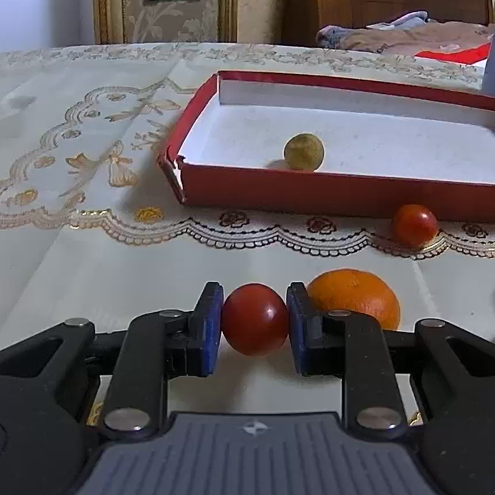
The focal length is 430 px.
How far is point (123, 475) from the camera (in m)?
0.047
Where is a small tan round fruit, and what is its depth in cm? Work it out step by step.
Location: (304, 151)
Edge pixels: (283, 152), (324, 152)
Apparent size = 324 - 283 = 41 px
Real size ≈ 2.9 cm
Distance from the camera = focal length × real size / apparent size = 430 × 2.9 / 41 = 30.4 cm
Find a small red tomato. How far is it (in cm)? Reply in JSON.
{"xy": [256, 319], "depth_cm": 13.1}
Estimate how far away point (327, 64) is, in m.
0.608
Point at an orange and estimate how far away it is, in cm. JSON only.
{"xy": [353, 297], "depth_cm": 16.5}
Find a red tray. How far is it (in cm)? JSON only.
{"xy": [373, 196], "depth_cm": 25.5}
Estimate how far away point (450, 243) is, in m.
0.249
